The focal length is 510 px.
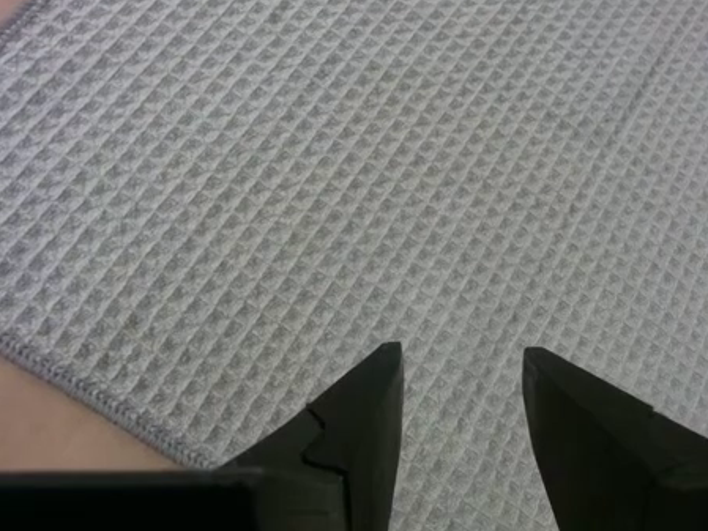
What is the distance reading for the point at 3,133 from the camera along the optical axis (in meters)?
0.18

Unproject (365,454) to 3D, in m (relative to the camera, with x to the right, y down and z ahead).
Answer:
(0.002, 0.026, 0.069)

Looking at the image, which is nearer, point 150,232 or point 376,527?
point 376,527

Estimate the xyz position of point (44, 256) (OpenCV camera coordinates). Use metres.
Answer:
(-0.094, -0.003, 0.168)

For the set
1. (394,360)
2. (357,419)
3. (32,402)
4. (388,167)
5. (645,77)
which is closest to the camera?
(357,419)

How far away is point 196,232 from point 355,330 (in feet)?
0.20

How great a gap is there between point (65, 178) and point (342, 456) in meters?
0.15

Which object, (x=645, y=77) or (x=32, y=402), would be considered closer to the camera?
(x=32, y=402)

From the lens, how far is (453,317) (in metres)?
0.17

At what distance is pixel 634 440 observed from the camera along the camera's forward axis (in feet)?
0.20

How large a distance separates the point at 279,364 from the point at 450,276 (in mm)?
65

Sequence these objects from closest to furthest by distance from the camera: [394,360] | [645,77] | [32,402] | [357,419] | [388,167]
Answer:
1. [357,419]
2. [394,360]
3. [32,402]
4. [388,167]
5. [645,77]

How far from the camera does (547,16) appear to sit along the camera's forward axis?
8.18 inches

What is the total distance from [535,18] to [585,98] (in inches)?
1.58

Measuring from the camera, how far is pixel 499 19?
0.672 feet

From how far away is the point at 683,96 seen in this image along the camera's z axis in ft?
0.68

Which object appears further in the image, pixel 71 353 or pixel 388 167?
pixel 388 167

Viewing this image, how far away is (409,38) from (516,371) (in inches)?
5.21

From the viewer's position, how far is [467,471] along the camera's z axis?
164mm

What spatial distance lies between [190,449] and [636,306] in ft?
0.54

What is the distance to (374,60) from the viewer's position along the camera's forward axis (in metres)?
0.20

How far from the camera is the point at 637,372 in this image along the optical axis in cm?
17.7

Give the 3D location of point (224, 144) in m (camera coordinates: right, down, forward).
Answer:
(-0.043, -0.041, 0.182)
